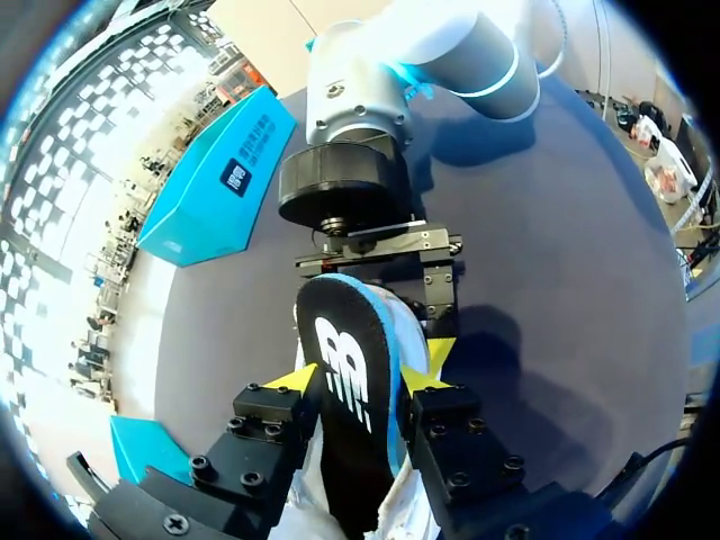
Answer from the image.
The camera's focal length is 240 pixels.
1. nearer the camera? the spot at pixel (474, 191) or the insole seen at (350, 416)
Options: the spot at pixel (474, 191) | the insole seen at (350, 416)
the insole seen at (350, 416)
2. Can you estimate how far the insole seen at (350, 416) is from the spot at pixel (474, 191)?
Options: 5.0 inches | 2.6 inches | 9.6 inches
9.6 inches
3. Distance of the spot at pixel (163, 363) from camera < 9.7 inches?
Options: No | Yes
No
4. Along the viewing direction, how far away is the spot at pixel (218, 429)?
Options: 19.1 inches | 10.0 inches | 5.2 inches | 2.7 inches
10.0 inches
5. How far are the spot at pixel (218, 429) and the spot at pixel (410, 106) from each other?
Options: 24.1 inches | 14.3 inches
24.1 inches
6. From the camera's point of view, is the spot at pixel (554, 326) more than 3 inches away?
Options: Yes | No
Yes
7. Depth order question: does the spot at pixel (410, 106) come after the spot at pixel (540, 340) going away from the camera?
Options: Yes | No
Yes
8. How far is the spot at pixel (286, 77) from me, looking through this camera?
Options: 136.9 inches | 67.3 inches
67.3 inches
